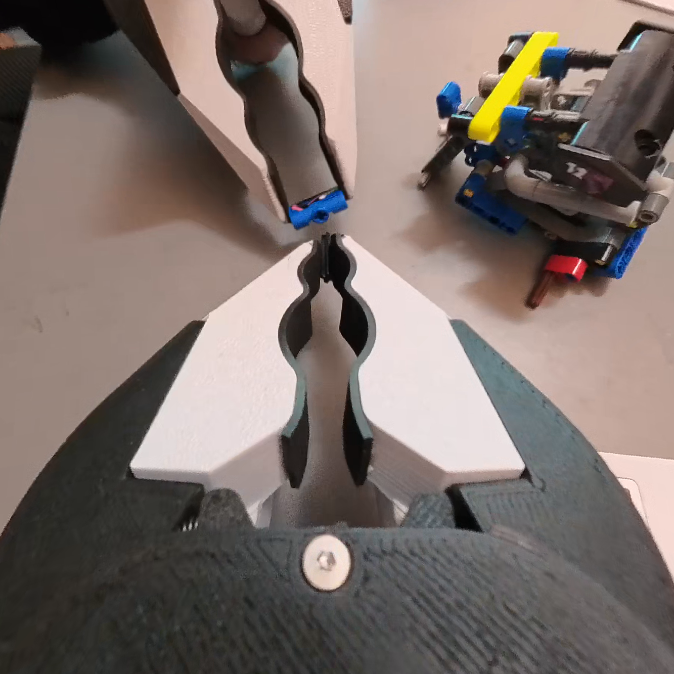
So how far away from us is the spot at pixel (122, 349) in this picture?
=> 0.179 m.
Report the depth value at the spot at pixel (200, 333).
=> 0.090 m.
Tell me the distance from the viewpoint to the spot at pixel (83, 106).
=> 0.236 m.
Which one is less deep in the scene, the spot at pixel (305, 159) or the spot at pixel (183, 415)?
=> The spot at pixel (183, 415).
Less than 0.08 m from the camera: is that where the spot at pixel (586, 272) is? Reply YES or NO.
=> NO.
